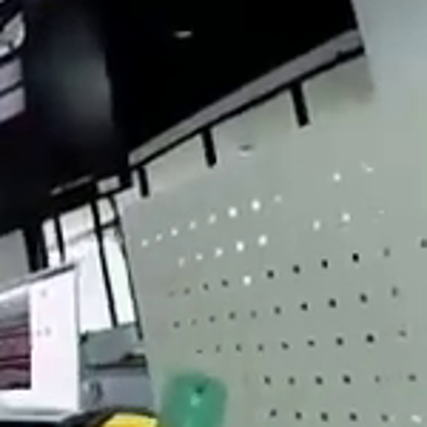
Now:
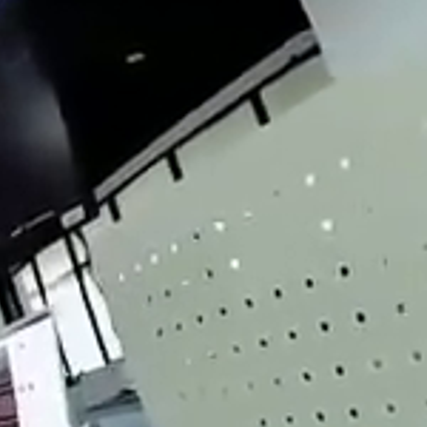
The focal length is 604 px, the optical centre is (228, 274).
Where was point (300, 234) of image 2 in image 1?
[294, 227]
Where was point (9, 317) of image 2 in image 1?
[35, 266]
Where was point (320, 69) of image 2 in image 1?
[362, 73]
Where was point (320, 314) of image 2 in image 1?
[301, 294]
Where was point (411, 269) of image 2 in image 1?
[375, 267]
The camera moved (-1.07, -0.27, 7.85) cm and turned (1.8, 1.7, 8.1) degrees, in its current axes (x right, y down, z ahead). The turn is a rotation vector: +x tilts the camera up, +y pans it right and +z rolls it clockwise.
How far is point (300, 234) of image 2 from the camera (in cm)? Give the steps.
Same point in image 1: (294, 227)
Lens distortion: small
Without the rotation = (294, 227) rotated by (-1.8, -1.7, -8.1) degrees = (270, 239)
Disparity in x = 270 − 300 = -30 px
Pixels from centre = 270 − 228 = 42 px
Depth = (focal length × move right − pixels from centre × move ahead) ÷ disparity = (604 × (-1.07) − 42 × 7.85) ÷ (-30) = (-646.28 − 329.7) ÷ (-30) = -975.98 ÷ (-30) = 32.5 cm
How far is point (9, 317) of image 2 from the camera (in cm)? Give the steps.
Same point in image 1: (35, 266)
Lens distortion: too large to triangulate
Depth ≈ 86.6 cm
